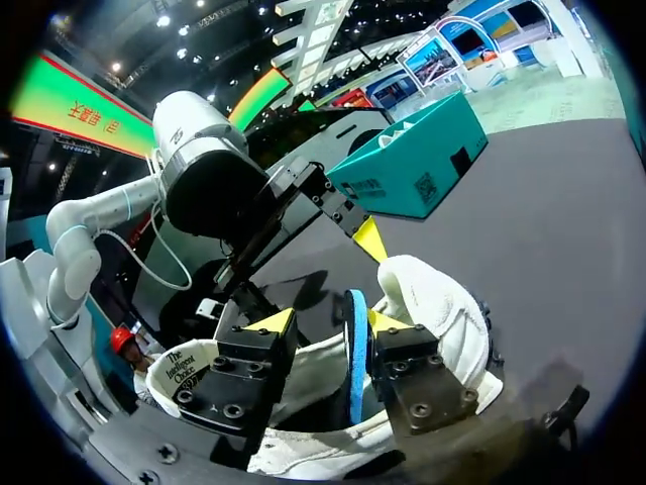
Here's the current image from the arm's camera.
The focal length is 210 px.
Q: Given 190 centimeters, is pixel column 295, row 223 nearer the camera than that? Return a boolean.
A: False
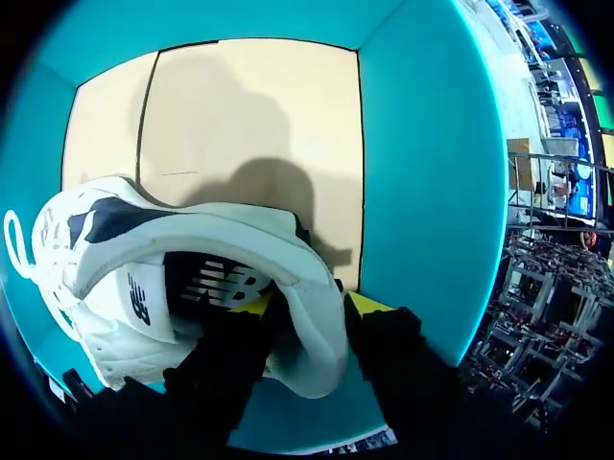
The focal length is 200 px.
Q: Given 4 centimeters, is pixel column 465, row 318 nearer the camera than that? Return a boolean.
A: False
